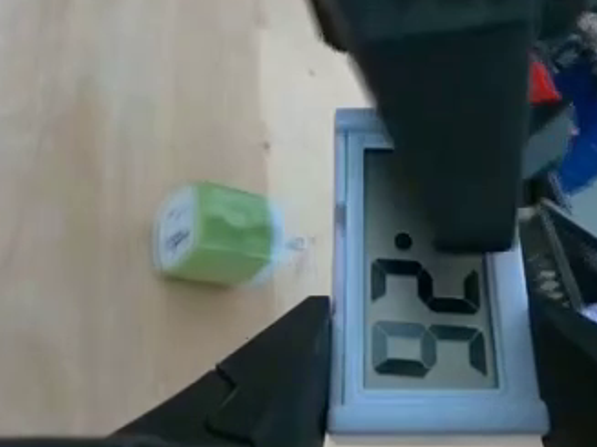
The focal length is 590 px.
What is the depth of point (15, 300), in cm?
15.9
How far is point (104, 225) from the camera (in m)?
0.191
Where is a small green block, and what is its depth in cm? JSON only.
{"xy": [216, 234], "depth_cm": 18.7}
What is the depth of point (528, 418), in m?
0.092
